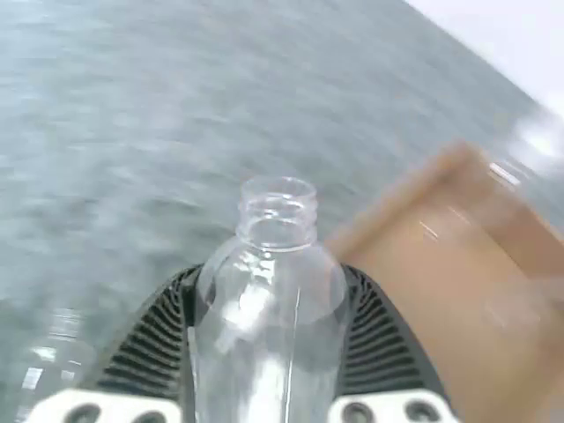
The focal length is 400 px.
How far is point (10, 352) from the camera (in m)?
0.243
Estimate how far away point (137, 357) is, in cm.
8.7
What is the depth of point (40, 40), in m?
0.332
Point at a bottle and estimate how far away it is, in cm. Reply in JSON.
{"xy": [280, 321], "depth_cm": 11.0}
